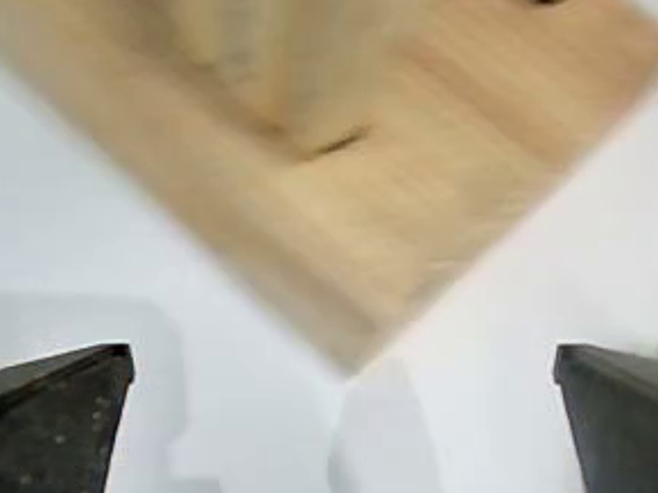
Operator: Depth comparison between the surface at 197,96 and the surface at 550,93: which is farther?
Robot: The surface at 550,93 is deeper.
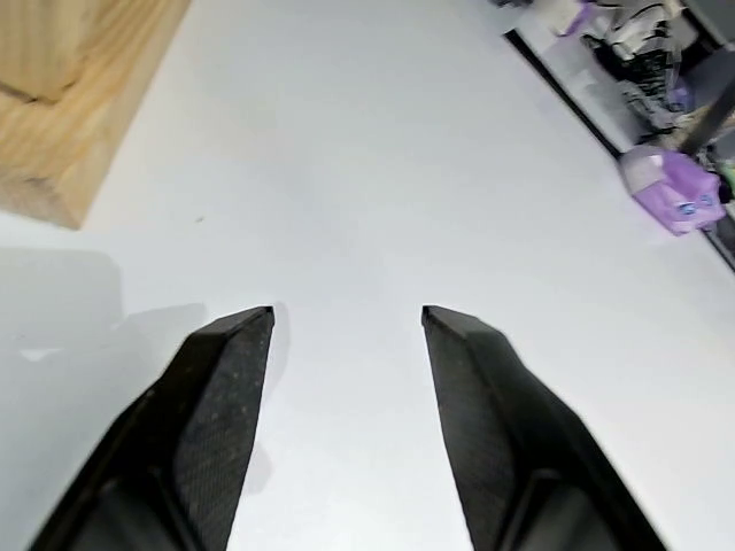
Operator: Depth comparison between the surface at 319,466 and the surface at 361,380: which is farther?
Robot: The surface at 361,380 is deeper.
